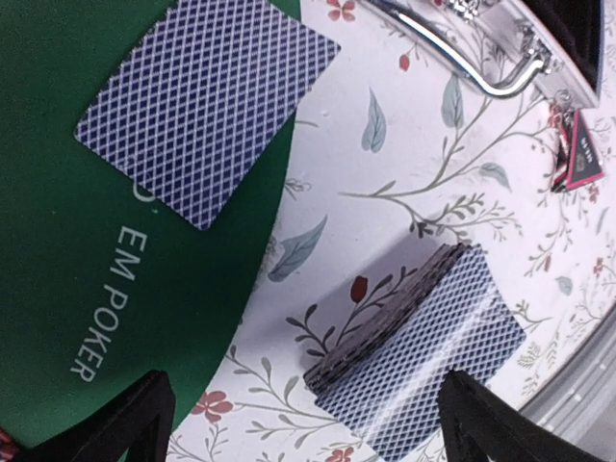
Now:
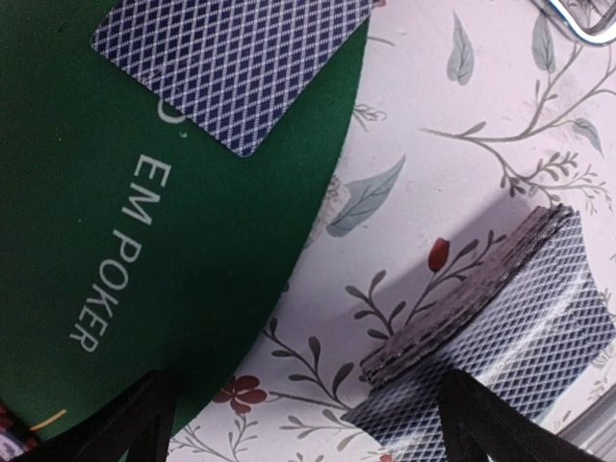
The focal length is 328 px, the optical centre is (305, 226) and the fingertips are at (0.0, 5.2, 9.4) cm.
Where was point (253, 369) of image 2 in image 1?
[220, 385]
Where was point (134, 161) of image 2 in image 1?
[117, 231]
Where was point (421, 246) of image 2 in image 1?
[343, 284]
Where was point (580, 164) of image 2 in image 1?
[487, 201]
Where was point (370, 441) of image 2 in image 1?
[322, 437]
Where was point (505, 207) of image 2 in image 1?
[415, 247]
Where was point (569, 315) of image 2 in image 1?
[482, 327]
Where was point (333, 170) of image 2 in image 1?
[270, 233]
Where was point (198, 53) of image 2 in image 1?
[162, 144]
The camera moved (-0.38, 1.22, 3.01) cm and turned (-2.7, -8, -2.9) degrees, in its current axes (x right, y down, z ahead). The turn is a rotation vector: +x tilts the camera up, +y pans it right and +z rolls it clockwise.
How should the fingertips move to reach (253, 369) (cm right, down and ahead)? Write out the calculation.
In image 1: (220, 385)
Lens distortion: too large to triangulate
Estimated depth ~ 10.0 cm
Right of the camera ~ -1.7 cm
Down from the camera ~ 4.7 cm
Offset = (right, down, depth) - fingertips = (-1.7, 4.7, 10.0) - (0.0, 5.2, 9.4) = (-1.7, -0.5, 0.6) cm
Between the fingers? maybe
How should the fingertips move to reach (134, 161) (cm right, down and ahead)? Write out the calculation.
In image 1: (117, 231)
Lens distortion: too large to triangulate
Estimated depth ~ 8.3 cm
Right of the camera ~ -4.9 cm
Down from the camera ~ -1.9 cm
Offset = (right, down, depth) - fingertips = (-4.9, -1.9, 8.3) - (0.0, 5.2, 9.4) = (-4.9, -7.1, -1.1) cm
Between the fingers? no
